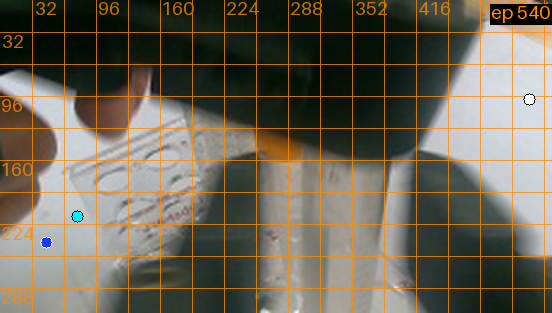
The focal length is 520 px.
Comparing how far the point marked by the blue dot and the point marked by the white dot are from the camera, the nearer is the point marked by the blue dot.
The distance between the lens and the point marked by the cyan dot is 31.3 centimeters.
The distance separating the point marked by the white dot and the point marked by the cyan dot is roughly 31.5 centimeters.
